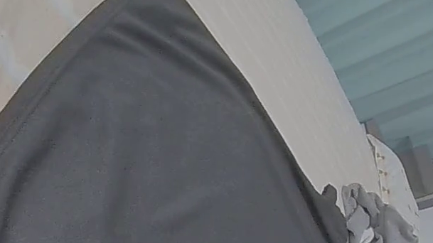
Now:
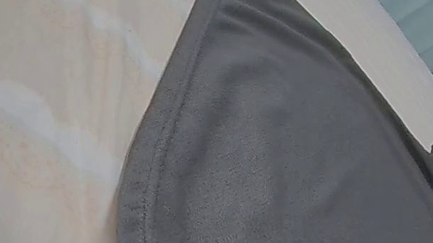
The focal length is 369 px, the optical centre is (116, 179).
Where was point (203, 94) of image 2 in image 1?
[58, 101]
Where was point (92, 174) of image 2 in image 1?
out of view
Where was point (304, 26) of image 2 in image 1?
[204, 55]
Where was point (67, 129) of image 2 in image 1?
out of view
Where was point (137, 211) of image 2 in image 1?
out of view
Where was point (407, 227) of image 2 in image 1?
out of view
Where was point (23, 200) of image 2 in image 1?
out of view
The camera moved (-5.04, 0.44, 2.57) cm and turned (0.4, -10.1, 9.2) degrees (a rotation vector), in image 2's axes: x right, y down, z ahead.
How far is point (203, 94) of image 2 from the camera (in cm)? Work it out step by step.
Match in image 1: (58, 101)
Lens distortion: small
Corrected for the turn = (58, 101) rotated by (-0.4, 10.1, -9.2) degrees = (112, 110)
Shift in x = 112 - 203 = -91 px
Pixels from centre = 112 - 116 = -4 px
Depth = (focal length * move right - pixels from centre * move ahead) / shift = (369 * (-5.04) - (-4) * 2.57) / (-91) = (-1859.76 - (-10.28)) / (-91) = -1849.48 / (-91) = 20.3 cm
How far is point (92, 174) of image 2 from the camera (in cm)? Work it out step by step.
Match in image 1: out of view, so can't triangulate
Depth: about 14.4 cm
